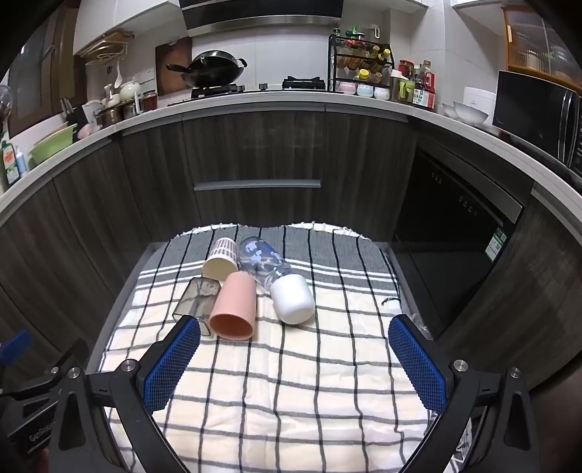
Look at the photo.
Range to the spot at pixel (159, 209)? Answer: approx. 1069 mm
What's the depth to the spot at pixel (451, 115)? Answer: approx. 694 mm
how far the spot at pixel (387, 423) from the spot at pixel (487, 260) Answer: approx. 502 mm
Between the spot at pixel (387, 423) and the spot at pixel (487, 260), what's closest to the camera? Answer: the spot at pixel (387, 423)
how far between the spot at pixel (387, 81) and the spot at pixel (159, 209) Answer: approx. 1432 mm
